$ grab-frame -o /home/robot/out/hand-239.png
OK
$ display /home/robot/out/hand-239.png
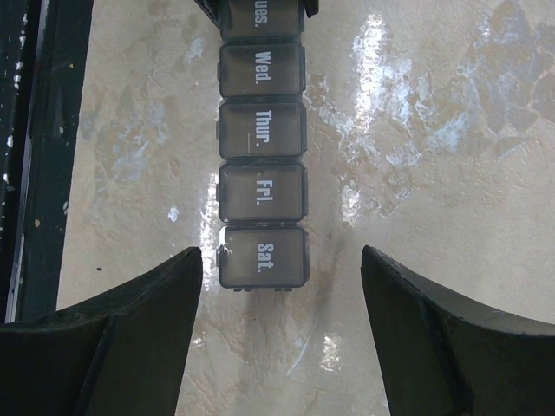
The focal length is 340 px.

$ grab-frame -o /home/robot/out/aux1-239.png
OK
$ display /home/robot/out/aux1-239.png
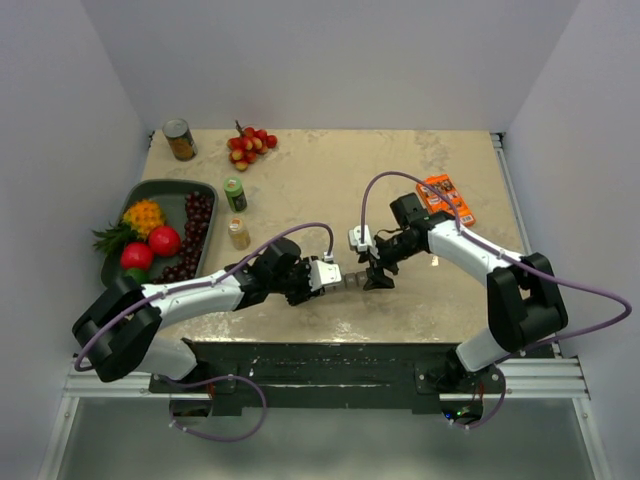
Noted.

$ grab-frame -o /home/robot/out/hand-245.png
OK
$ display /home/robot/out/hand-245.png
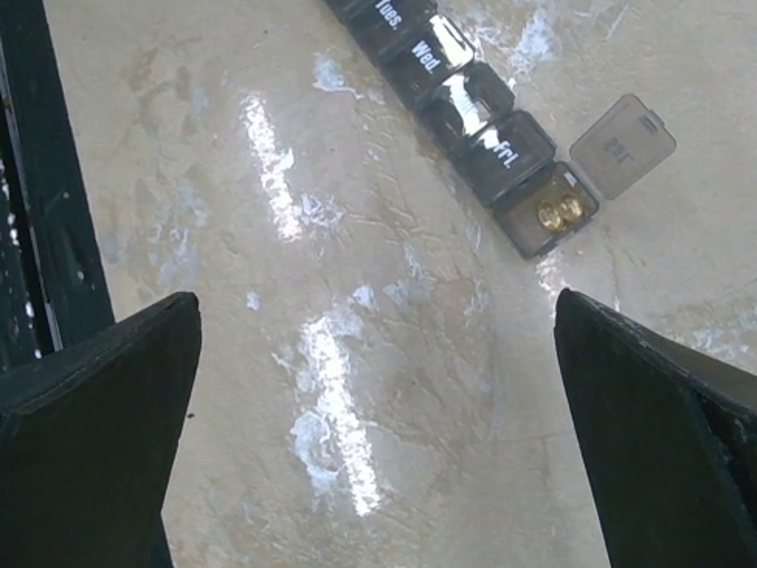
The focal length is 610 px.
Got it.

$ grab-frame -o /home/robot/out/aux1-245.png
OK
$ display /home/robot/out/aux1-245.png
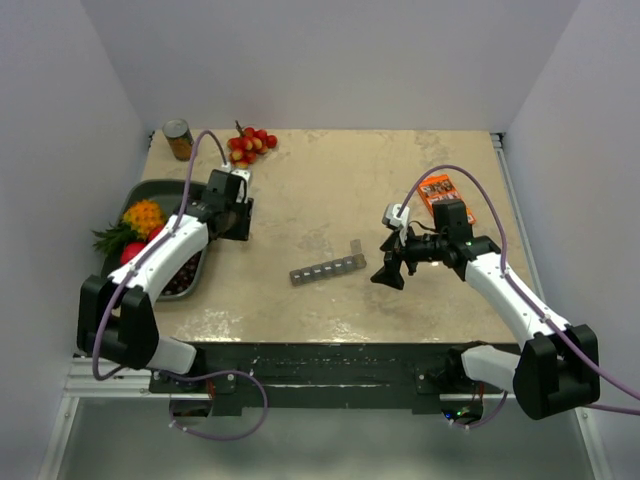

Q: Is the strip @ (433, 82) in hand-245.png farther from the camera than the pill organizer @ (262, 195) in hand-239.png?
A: Yes
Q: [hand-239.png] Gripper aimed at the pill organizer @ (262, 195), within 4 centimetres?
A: Yes
